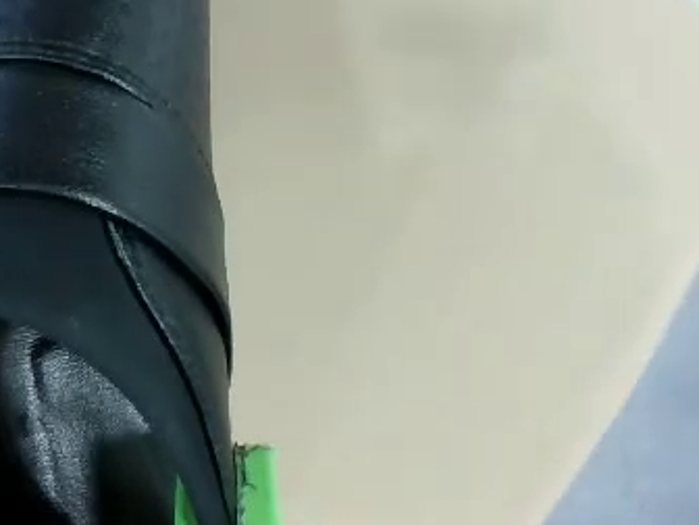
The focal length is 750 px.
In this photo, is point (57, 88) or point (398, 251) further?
point (398, 251)

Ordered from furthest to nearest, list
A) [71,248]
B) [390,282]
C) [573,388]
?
[573,388] > [390,282] > [71,248]

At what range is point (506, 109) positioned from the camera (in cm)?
37.5

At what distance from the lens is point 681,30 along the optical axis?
0.378m

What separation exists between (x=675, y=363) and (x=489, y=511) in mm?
1158

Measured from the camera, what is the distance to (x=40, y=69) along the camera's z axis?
101 mm

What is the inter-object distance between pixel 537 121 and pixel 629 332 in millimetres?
136

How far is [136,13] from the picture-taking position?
0.372ft

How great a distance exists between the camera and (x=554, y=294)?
408 millimetres

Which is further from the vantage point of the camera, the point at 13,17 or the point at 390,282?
the point at 390,282

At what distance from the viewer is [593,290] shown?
0.411 m

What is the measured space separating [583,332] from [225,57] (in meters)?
0.245

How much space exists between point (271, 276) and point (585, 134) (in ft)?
0.593

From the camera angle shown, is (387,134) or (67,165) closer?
(67,165)

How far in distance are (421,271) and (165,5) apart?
0.286m

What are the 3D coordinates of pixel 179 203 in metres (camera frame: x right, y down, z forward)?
(-0.025, -0.009, 0.109)

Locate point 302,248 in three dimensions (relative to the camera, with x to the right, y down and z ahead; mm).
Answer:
(-23, -7, 381)

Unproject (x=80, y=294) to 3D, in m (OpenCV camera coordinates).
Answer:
(-0.034, 0.004, 0.091)

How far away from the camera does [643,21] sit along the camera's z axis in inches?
14.70

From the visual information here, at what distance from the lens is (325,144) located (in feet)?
1.208

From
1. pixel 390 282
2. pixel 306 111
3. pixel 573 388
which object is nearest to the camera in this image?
pixel 306 111

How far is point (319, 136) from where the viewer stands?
0.367 meters
